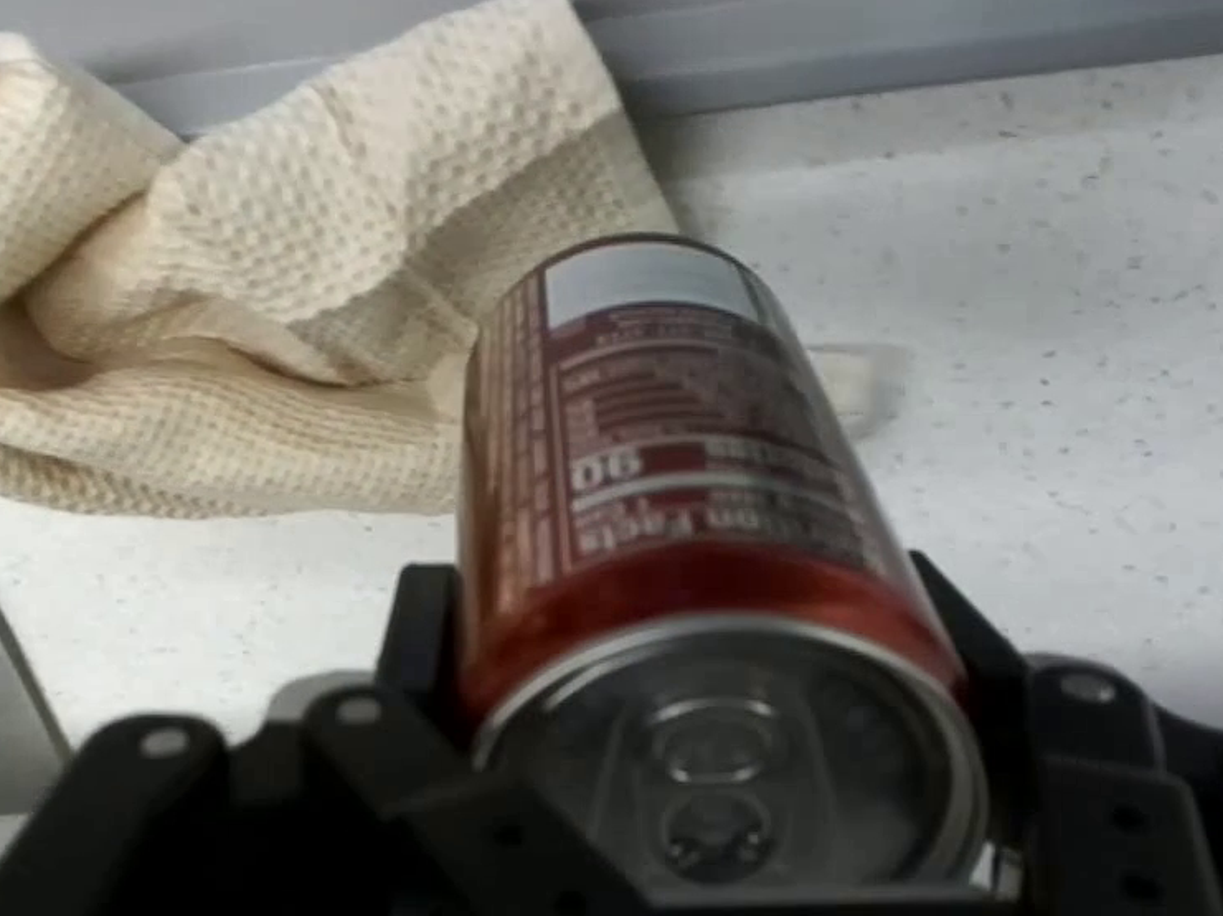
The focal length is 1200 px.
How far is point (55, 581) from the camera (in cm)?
44.3
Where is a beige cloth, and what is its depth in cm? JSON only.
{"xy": [167, 312], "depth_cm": 33.0}
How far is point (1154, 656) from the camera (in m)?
0.41
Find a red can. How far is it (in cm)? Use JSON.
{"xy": [710, 675], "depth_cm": 12.7}
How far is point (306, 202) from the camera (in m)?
0.28
